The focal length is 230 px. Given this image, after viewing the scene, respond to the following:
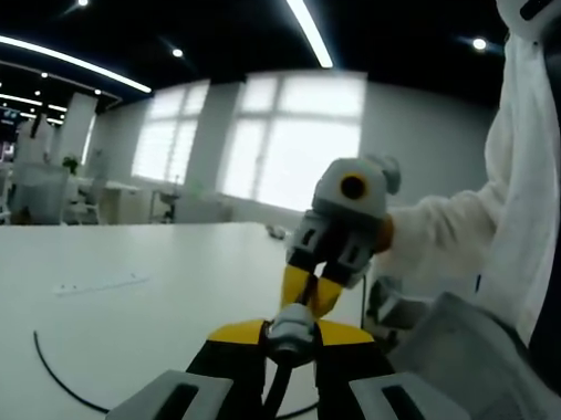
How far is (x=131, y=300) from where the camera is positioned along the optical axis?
439 millimetres

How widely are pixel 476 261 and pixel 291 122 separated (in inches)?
104.29

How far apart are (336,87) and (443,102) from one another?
1262mm

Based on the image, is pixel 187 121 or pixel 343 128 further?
pixel 187 121

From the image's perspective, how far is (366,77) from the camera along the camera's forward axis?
2309 millimetres

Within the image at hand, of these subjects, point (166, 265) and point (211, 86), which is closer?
point (166, 265)

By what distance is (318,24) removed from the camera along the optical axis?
4.887 ft

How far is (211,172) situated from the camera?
10.063ft

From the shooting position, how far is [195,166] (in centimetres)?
318.2

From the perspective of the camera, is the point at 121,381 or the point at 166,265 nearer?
the point at 121,381

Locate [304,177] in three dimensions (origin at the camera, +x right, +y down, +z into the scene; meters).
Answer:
(0.270, -0.365, 2.594)

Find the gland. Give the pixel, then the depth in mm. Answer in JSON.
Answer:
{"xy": [293, 329], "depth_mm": 90}

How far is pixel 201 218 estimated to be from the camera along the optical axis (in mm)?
1827

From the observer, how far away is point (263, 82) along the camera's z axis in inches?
111.08

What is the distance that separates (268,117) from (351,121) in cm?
102.5

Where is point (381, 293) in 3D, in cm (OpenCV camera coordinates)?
(61.6, 51.1, 128.2)

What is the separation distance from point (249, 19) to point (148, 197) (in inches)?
112.29

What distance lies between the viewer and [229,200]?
2.972m
